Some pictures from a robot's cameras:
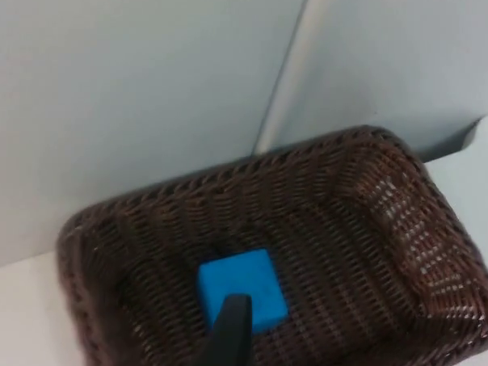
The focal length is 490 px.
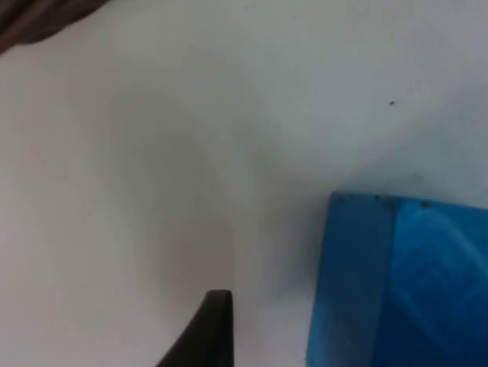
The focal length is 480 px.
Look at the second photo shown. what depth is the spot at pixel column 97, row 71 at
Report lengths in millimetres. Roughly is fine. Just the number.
137
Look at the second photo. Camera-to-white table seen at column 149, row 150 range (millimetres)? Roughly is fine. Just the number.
137
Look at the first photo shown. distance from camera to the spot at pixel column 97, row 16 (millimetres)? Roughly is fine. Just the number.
217
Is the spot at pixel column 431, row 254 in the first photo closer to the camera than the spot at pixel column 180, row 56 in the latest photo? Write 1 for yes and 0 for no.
0
